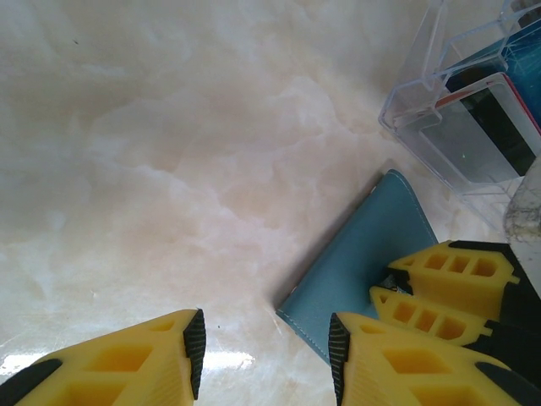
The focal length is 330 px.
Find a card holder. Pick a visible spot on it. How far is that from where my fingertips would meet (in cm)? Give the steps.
Where the fingertips would meet: pixel (267, 327), depth ~ 9.4 cm
Card holder: pixel (363, 262), depth ~ 18.2 cm
Ahead = object depth - fingertip depth = 18.2 - 9.4 = 8.8 cm
Right of the fingertips ~ 5.3 cm
Down from the fingertips ~ -0.3 cm
Total distance = sqrt(ahead**2 + right**2 + down**2) = sqrt(8.8**2 + 5.3**2 + (-0.3)**2) = 10.3 cm
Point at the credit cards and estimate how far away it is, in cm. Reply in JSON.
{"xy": [486, 127], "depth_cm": 17.8}
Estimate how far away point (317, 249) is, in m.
0.181
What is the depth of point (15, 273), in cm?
11.4
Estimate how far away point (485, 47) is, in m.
0.154
